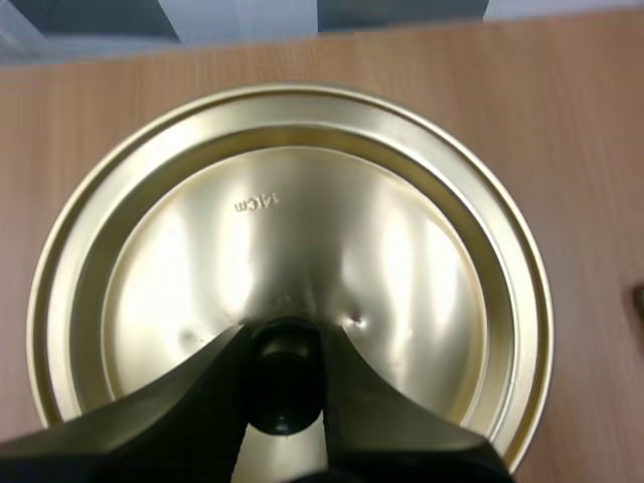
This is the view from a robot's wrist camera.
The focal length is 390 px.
> Estimate depth: the spot at 178,238. Measure in cm. Format: JSON
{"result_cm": 15.3}
> what is distance of the spot at 29,165 to the camera
Measure in cm. Format: JSON
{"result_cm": 34.5}
> How far is the spot at 159,359 from me, looking through this camera, in cm? Format: JSON
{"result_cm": 15.1}
